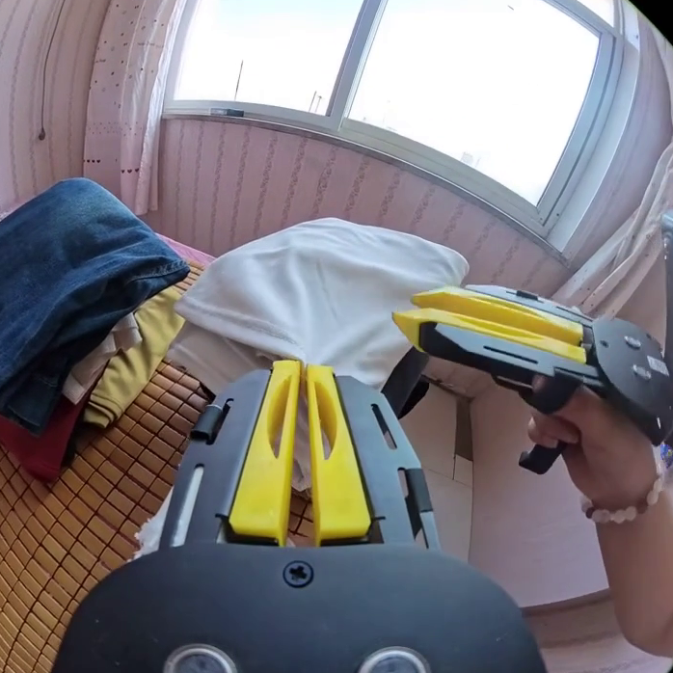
Operator: Is the spot at (x=166, y=202) farther from the camera than the spot at (x=125, y=374), or is it the other way around?
Robot: spot at (x=166, y=202)
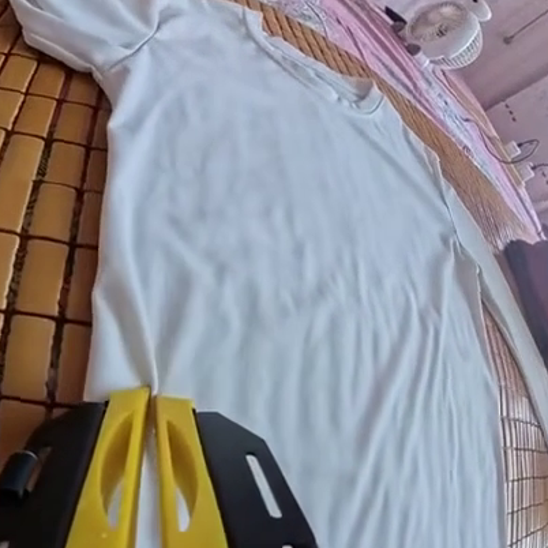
Operator: Is the spot at (x=101, y=370) farther from the camera than the spot at (x=62, y=81), or is it the other way around?
Robot: spot at (x=62, y=81)
